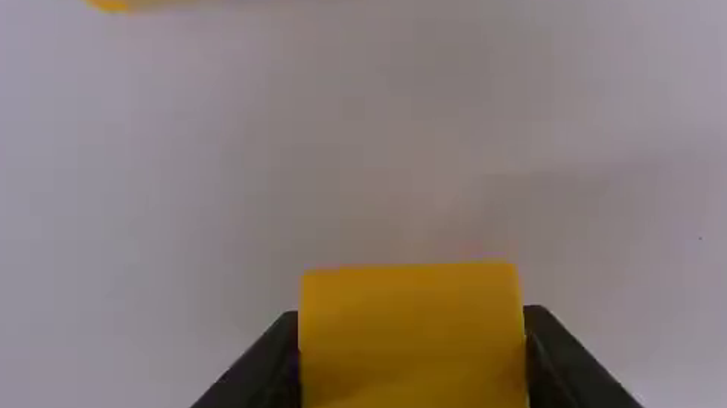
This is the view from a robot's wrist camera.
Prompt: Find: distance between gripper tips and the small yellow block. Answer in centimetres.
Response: 1.4cm

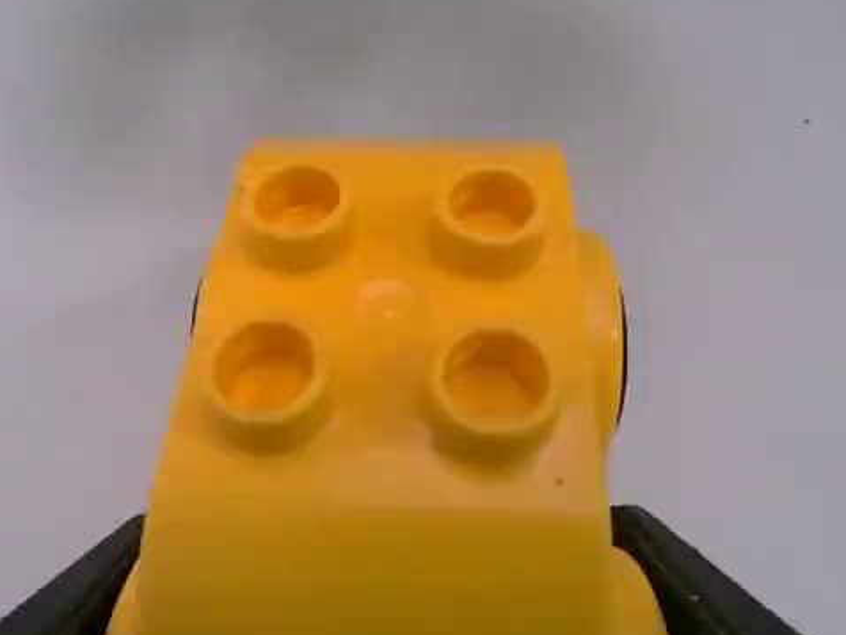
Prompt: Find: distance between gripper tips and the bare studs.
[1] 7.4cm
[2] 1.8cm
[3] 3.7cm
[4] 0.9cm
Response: [3] 3.7cm

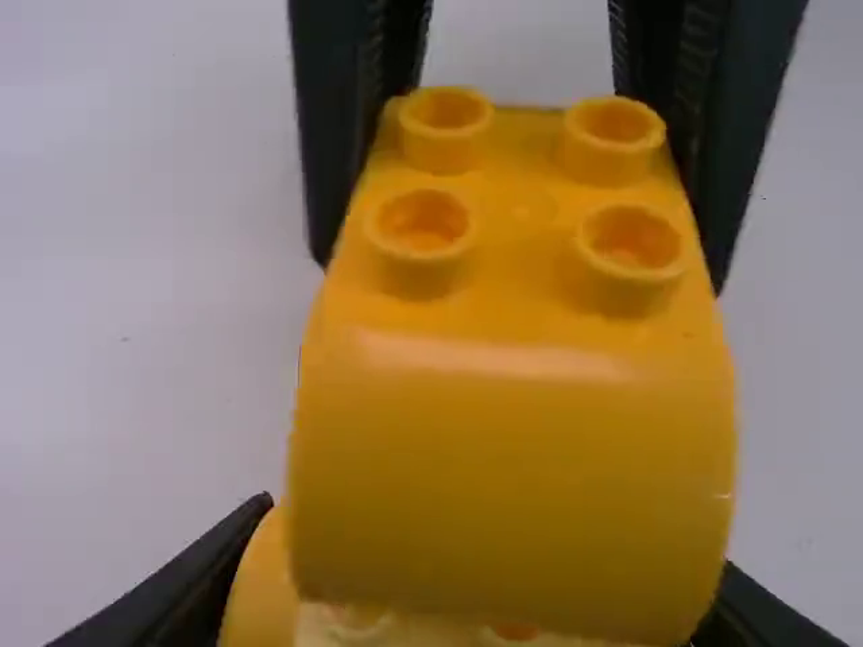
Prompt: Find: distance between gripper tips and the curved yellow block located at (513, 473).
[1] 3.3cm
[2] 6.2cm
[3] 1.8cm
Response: [2] 6.2cm

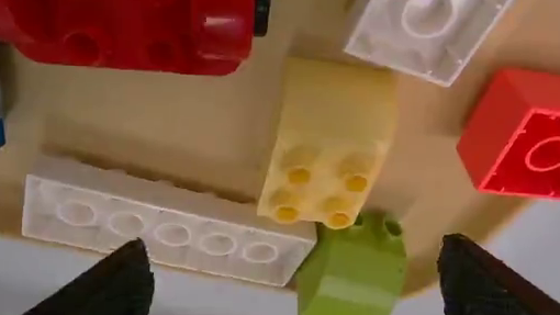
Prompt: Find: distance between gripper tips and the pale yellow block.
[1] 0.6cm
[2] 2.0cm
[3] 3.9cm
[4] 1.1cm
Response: [3] 3.9cm

